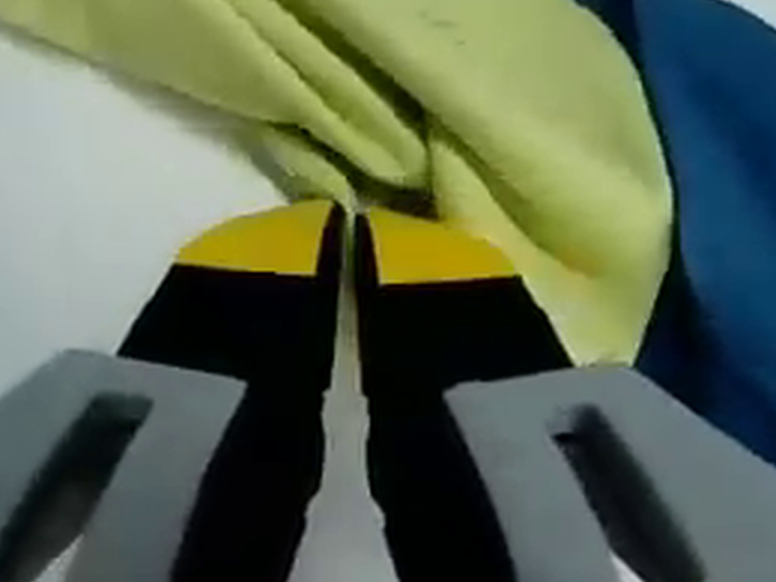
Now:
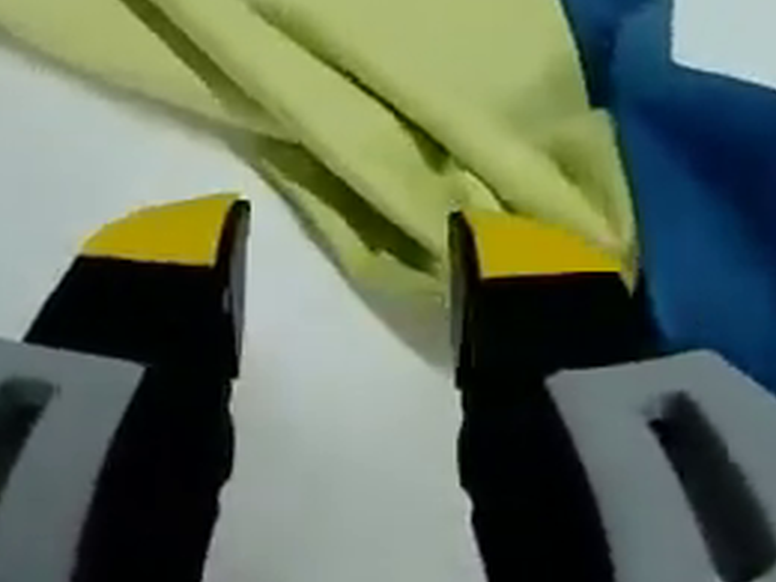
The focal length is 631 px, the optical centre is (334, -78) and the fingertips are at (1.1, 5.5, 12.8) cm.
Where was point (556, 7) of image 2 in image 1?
out of view
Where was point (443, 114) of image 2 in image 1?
[404, 48]
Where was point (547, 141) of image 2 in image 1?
[528, 69]
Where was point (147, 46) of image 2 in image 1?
out of view
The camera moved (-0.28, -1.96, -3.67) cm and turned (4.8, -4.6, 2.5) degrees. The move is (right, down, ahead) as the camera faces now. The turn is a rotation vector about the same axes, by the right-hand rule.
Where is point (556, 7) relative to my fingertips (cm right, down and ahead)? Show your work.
In image 1: out of view, so can't triangulate
Depth by eye: about 22.8 cm
Right of the camera: about 8.4 cm
Down from the camera: about 3.2 cm
Offset = (right, down, depth) - fingertips = (8.4, 3.2, 22.8) - (1.1, 5.5, 12.8) = (7.3, -2.3, 10.0) cm
Between the fingers? no
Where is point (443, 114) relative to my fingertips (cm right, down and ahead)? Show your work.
In image 1: (404, 48)
Lens distortion: too large to triangulate
Depth by eye: about 17.3 cm
Right of the camera: about 3.1 cm
Down from the camera: about 5.5 cm
Offset = (right, down, depth) - fingertips = (3.1, 5.5, 17.3) - (1.1, 5.5, 12.8) = (2.0, 0.0, 4.5) cm
Between the fingers? no
